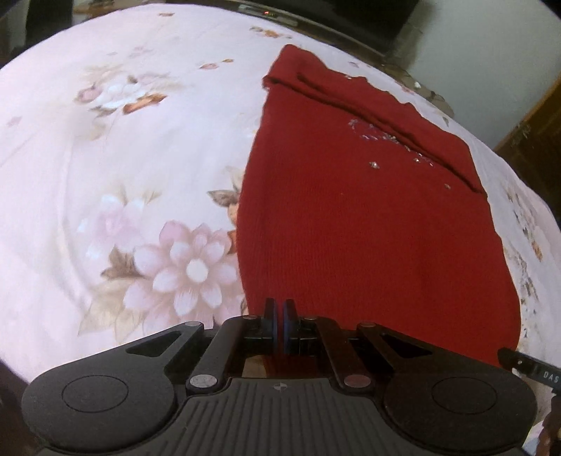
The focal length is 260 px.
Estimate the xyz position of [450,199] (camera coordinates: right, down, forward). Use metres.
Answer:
(0.246, -0.061, 0.321)

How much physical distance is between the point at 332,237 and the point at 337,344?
0.13 metres

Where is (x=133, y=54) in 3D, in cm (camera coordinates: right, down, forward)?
(-21.6, -27.5, 26.6)

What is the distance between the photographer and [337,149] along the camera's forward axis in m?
0.27

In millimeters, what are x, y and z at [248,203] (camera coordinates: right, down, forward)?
(-24, -28, 194)

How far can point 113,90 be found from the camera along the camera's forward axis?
0.710ft

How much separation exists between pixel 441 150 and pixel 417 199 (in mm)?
195

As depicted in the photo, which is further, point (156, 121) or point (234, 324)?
point (156, 121)

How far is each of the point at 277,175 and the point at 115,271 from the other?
0.15 metres

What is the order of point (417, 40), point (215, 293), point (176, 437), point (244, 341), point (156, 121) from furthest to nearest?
point (417, 40), point (156, 121), point (215, 293), point (244, 341), point (176, 437)

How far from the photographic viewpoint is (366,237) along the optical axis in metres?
0.22

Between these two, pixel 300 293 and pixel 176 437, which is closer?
pixel 176 437

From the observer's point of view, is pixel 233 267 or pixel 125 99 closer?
pixel 233 267

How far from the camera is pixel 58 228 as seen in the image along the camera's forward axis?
0.440 feet

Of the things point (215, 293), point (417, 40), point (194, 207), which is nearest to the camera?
point (215, 293)

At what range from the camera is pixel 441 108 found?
0.95 metres

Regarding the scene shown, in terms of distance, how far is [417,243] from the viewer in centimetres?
24.0

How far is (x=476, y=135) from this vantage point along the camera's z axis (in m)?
1.19

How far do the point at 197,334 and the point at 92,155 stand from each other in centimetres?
18.7

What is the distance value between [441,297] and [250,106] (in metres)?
0.29

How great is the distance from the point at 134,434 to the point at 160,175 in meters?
0.19

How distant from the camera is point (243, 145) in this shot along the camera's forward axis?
23.4 centimetres

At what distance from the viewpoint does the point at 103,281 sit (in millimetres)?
133
